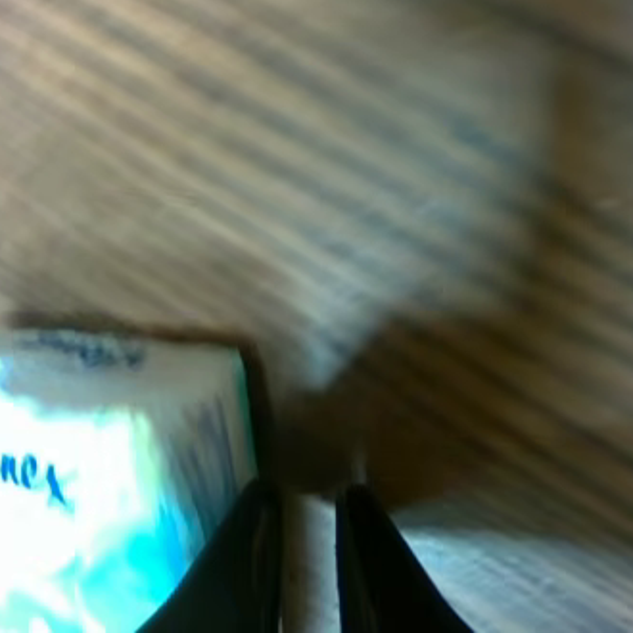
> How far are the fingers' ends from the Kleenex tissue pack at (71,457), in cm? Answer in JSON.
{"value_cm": 4}
